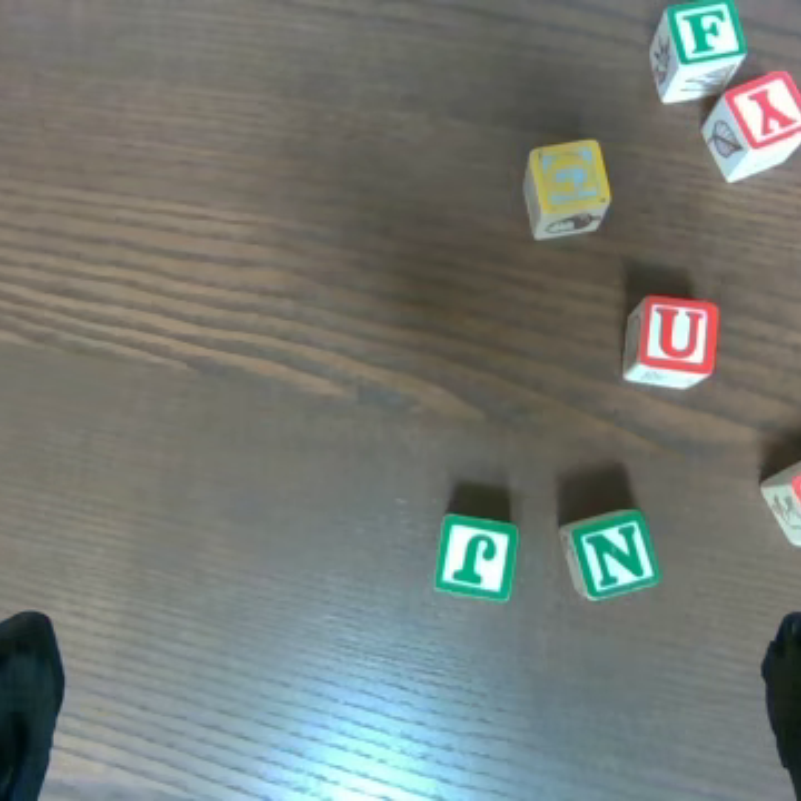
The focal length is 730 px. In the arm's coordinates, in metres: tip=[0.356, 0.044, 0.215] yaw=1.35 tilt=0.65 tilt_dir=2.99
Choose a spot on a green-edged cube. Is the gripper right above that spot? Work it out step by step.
Green-edged cube: pixel (477, 559)
Where the gripper would land: (427, 577)
Offset right in the image ~ 0.020 m
Offset up in the image ~ 0.009 m
Image right, in the arm's axes = (cos(yaw), sin(yaw)) = (cos(1.35), sin(1.35)) = (0.219, 0.976)
Image up, in the arm's axes = (-sin(yaw), cos(yaw)) = (-0.976, 0.219)
Move = offset right * image right + offset up * image up = 0.020 * (0.219, 0.976) + 0.009 * (-0.976, 0.219) = (-0.004, 0.021) m
Target = tip + move = (0.356, 0.044) + (-0.004, 0.021) = (0.352, 0.065) m
Distance to move = sqrt((-0.004)**2 + 0.021**2) = 0.021 m
Lined up (within 0.02 m)? 0.021 >= 0.02, so no
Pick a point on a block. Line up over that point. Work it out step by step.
Block: pixel (759, 125)
Where the gripper would land: (427, 577)
Offset right in the image ~ 0.143 m
Offset up in the image ~ 0.193 m
Image right, in the arm's axes = (cos(yaw), sin(yaw)) = (cos(1.35), sin(1.35)) = (0.219, 0.976)
Image up, in the arm's axes = (-sin(yaw), cos(yaw)) = (-0.976, 0.219)
Move = offset right * image right + offset up * image up = 0.143 * (0.219, 0.976) + 0.193 * (-0.976, 0.219) = (-0.157, 0.182) m
Target = tip + move = (0.356, 0.044) + (-0.157, 0.182) = (0.199, 0.226) m
Distance to move = sqrt((-0.157)**2 + 0.182**2) = 0.240 m
Lined up before moving (within 0.02 m)? 0.240 >= 0.02, so no
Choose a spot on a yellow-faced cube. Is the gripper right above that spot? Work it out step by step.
Yellow-faced cube: pixel (566, 176)
Where the gripper would land: (427, 577)
Offset right in the image ~ 0.059 m
Offset up in the image ~ 0.170 m
Image right, in the arm's axes = (cos(yaw), sin(yaw)) = (cos(1.35), sin(1.35)) = (0.219, 0.976)
Image up, in the arm's axes = (-sin(yaw), cos(yaw)) = (-0.976, 0.219)
Move = offset right * image right + offset up * image up = 0.059 * (0.219, 0.976) + 0.170 * (-0.976, 0.219) = (-0.153, 0.095) m
Target = tip + move = (0.356, 0.044) + (-0.153, 0.095) = (0.203, 0.139) m
Distance to move = sqrt((-0.153)**2 + 0.095**2) = 0.180 m
Lined up (within 0.02 m)? 0.180 >= 0.02, so no
